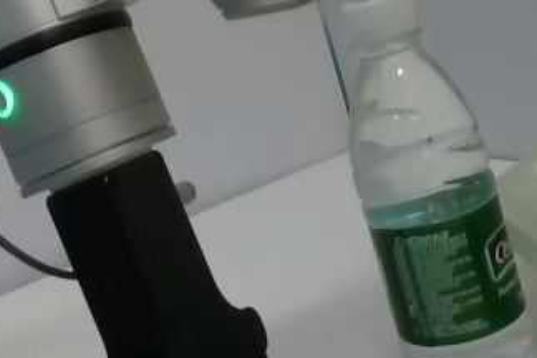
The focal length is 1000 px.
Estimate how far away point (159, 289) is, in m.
0.34
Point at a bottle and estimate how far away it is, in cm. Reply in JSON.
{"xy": [425, 178], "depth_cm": 41.8}
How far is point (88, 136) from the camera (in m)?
0.34
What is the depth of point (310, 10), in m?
0.96
